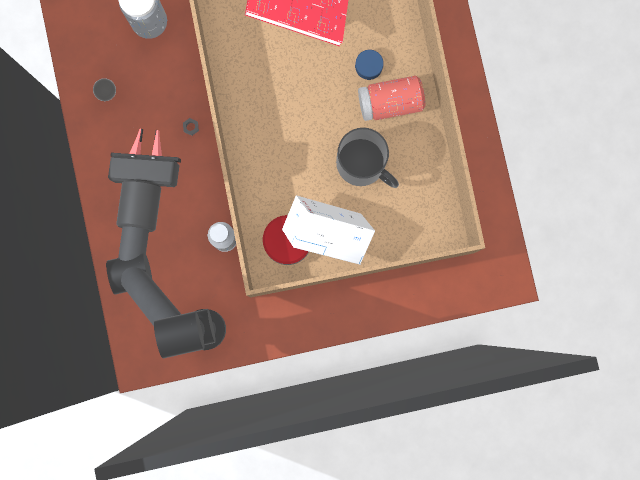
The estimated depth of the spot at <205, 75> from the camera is 6 feet.
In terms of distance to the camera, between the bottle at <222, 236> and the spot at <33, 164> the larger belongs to the spot at <33, 164>.
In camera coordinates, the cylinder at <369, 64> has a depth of 6 feet.
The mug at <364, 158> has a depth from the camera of 6 feet.
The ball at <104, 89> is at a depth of 6 feet.
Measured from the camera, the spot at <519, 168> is 9 feet away.
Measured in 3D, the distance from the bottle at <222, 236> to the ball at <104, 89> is 1 foot.
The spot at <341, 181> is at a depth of 6 feet.
